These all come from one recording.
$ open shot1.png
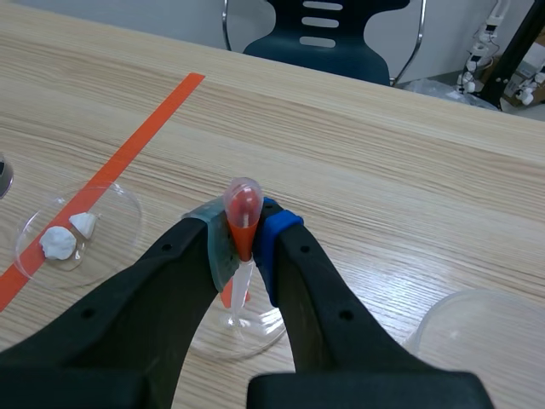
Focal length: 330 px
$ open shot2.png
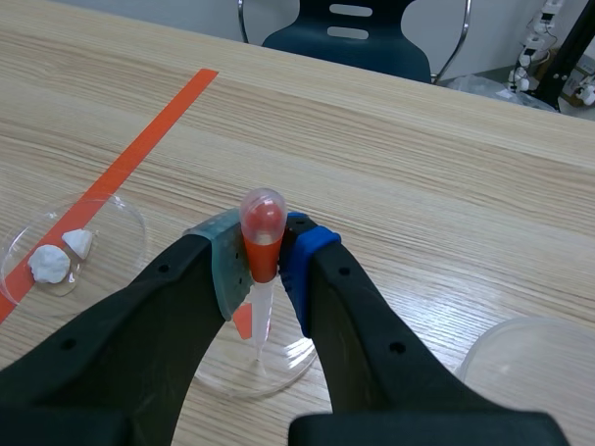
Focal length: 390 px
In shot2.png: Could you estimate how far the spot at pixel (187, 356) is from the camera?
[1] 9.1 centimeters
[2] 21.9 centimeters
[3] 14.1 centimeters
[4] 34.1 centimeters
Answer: 1
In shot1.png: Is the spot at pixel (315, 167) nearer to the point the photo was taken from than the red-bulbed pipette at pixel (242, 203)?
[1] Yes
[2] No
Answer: 2
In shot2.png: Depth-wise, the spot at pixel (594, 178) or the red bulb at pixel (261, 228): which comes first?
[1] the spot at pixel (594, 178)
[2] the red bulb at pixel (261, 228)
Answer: 2
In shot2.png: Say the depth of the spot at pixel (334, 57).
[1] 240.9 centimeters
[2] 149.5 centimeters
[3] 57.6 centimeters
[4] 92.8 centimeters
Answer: 4
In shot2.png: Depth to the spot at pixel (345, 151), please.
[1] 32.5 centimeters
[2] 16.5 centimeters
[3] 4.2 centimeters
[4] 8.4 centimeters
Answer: 1
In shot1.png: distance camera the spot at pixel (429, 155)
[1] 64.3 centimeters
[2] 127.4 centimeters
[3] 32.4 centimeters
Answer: 3
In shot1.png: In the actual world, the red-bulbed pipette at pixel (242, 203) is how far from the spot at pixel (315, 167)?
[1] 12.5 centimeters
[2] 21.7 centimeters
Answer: 2
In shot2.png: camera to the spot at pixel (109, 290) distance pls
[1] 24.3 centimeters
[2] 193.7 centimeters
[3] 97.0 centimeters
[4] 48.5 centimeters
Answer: 1
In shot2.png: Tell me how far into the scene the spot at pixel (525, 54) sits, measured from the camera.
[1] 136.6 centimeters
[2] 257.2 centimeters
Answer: 1
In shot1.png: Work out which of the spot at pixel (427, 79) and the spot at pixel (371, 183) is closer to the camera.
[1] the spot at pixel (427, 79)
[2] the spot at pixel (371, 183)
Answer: 2
